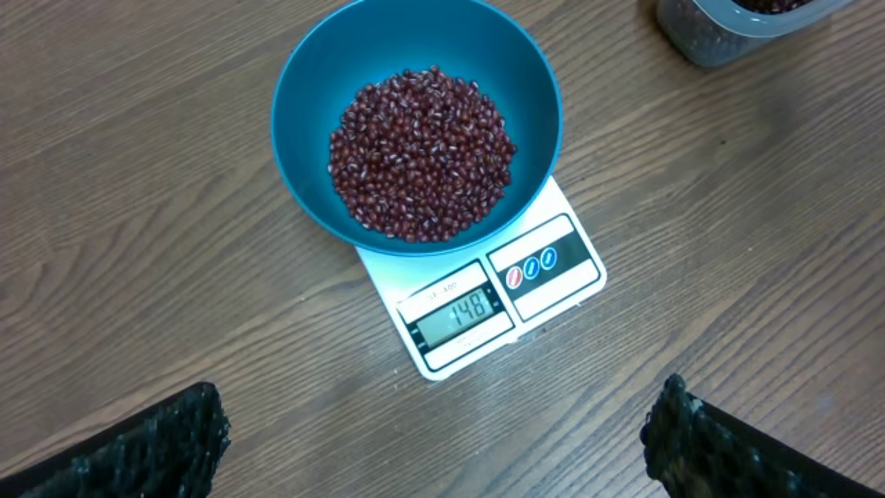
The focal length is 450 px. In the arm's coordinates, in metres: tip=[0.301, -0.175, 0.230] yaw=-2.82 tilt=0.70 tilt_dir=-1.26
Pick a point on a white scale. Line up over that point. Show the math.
White scale: at (472, 296)
Going straight down, the gripper lands at: (438, 375)
Offset right in the image: about 0.023 m
Offset up in the image: about 0.054 m
Image right, in the arm's axes = (cos(yaw), sin(yaw)) = (cos(-2.82), sin(-2.82)) = (-0.949, -0.316)
Image up, in the arm's axes = (-sin(yaw), cos(yaw)) = (0.316, -0.949)
Move = offset right * image right + offset up * image up = 0.023 * (-0.949, -0.316) + 0.054 * (0.316, -0.949) = (-0.005, -0.059) m
Target = tip + move = (0.301, -0.175) + (-0.005, -0.059) = (0.296, -0.234) m
Distance to move = sqrt((-0.005)^2 + (-0.059)^2) = 0.059 m
Lined up before moving (within 0.02 m)? 0.059 >= 0.02, so no
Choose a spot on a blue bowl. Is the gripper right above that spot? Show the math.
Blue bowl: at (382, 36)
Going straight down, the gripper lands at: (438, 375)
Offset right in the image: about -0.041 m
Offset up in the image: about 0.219 m
Image right, in the arm's axes = (cos(yaw), sin(yaw)) = (cos(-2.82), sin(-2.82)) = (-0.949, -0.316)
Image up, in the arm's axes = (-sin(yaw), cos(yaw)) = (0.316, -0.949)
Move = offset right * image right + offset up * image up = -0.041 * (-0.949, -0.316) + 0.219 * (0.316, -0.949) = (0.108, -0.195) m
Target = tip + move = (0.301, -0.175) + (0.108, -0.195) = (0.409, -0.370) m
Distance to move = sqrt(0.108^2 + (-0.195)^2) = 0.223 m
Lined up (within 0.02 m)? 0.223 >= 0.02, so no
